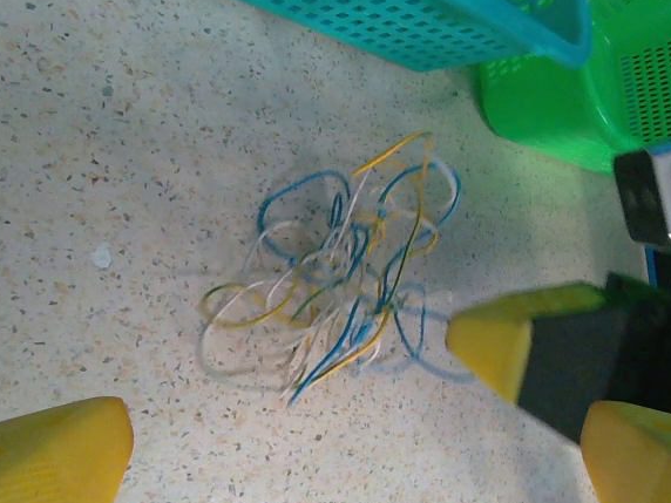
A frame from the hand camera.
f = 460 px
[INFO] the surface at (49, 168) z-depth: 17.9 cm
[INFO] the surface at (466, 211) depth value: 34.6 cm
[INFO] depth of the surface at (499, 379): 17.7 cm
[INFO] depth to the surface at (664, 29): 53.6 cm
